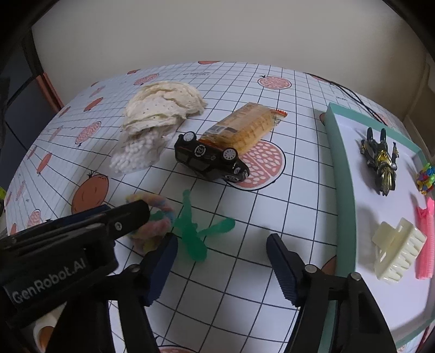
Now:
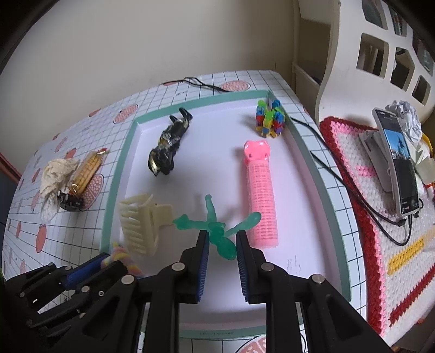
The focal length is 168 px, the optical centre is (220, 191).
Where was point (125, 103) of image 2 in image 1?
[264, 70]
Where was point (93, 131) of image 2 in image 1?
[218, 79]
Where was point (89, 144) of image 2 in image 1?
[219, 91]
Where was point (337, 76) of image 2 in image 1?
out of view
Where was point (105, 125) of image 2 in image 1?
[243, 81]
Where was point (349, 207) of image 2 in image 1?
out of view
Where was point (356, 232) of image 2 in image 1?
out of view
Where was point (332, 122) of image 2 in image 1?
out of view
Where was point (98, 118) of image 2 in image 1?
[219, 69]
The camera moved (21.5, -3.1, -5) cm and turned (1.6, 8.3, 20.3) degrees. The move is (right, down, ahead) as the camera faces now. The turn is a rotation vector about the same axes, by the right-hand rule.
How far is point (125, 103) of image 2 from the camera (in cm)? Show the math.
In image 1: (264, 70)
Lens distortion: too large to triangulate
Depth by eye ≈ 35.3 cm
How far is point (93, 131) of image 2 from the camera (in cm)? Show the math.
In image 1: (218, 79)
Lens distortion: too large to triangulate
Depth by eye ≈ 31.9 cm
